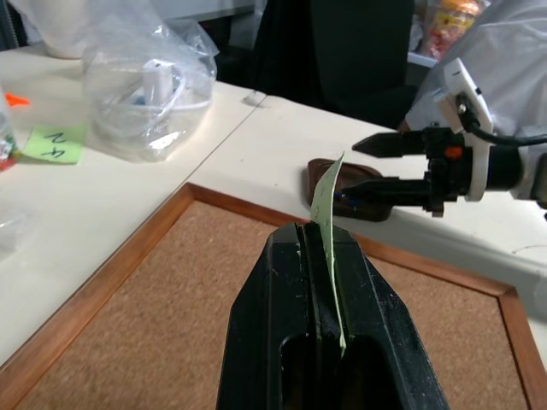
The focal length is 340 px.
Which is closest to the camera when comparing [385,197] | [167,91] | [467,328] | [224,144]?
[467,328]

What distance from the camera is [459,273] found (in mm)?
281

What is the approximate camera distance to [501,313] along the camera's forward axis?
259 mm

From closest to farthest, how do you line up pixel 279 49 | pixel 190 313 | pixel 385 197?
pixel 190 313 < pixel 385 197 < pixel 279 49

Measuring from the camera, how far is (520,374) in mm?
218

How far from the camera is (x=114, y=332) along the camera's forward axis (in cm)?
19.8

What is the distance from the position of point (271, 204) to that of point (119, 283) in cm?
15.7

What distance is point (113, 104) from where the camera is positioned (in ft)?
1.17

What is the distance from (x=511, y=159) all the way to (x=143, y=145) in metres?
0.34

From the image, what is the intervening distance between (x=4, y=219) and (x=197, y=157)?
0.619 ft

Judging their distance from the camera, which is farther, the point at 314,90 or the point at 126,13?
the point at 314,90

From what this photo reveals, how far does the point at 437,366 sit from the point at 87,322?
21.9cm

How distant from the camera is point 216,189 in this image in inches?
13.40

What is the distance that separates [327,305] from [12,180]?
354 millimetres

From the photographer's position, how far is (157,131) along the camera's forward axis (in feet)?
1.19

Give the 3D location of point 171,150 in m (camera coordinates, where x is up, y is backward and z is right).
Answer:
(0.063, -0.379, -0.115)

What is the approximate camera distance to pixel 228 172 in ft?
1.21

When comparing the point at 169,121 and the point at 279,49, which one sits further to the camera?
the point at 279,49

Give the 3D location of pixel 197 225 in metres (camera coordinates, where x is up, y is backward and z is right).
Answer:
(-0.016, -0.282, -0.064)

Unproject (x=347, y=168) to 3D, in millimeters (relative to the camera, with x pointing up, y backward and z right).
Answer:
(44, -394, 86)

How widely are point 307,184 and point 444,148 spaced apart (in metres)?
0.14

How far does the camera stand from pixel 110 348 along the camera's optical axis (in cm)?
19.0

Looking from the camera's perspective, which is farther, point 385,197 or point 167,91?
point 167,91
